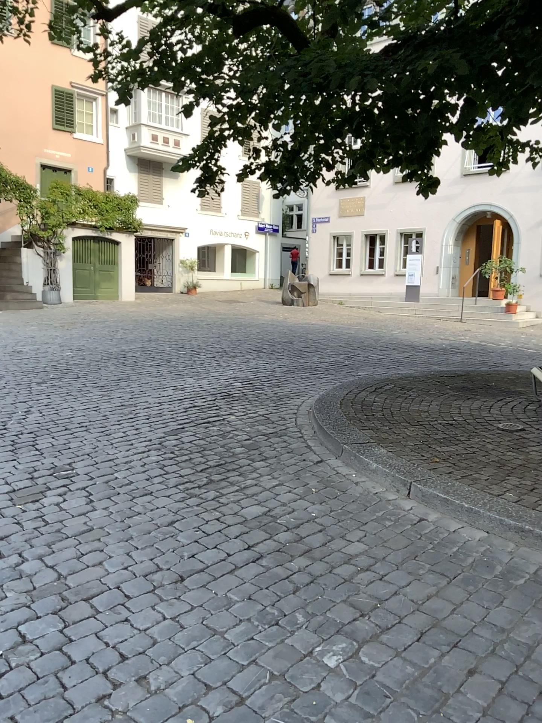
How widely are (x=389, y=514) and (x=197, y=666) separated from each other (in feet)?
5.39

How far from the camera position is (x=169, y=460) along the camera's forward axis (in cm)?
441

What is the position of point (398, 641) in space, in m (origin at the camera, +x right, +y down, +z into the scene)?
(0.49, 1.09, 2.32)

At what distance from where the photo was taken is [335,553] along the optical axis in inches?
119

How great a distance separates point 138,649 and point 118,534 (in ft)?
3.30

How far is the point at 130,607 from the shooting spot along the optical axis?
253 cm

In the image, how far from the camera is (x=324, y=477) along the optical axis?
4.12 m

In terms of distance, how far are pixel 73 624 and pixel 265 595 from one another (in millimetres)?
800

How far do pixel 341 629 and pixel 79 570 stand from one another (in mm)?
1262

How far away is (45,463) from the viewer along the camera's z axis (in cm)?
429

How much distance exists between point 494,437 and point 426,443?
0.60 meters

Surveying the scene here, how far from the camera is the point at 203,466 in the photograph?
170 inches

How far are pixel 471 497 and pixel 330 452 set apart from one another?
127 cm

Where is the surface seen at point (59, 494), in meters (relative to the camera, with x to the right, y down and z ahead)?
(-1.32, 0.84, 3.72)

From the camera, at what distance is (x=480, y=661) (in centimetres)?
222

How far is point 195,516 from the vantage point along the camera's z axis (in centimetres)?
344

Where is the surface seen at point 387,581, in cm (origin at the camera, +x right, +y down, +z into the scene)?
(53, 102, 275)

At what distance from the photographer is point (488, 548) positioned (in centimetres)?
306
